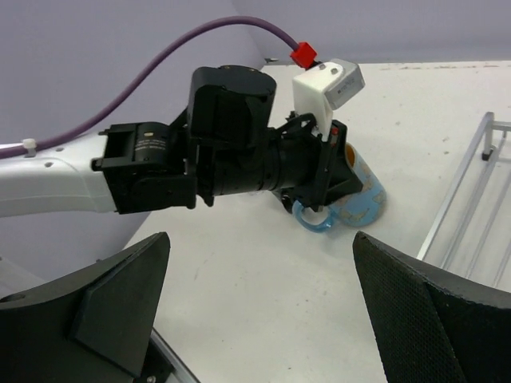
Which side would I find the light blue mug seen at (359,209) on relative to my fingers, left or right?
right
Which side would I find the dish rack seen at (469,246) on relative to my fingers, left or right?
right
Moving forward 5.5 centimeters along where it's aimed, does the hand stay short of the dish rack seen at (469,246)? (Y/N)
Y
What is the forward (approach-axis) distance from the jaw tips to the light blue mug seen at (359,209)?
18.6 centimeters
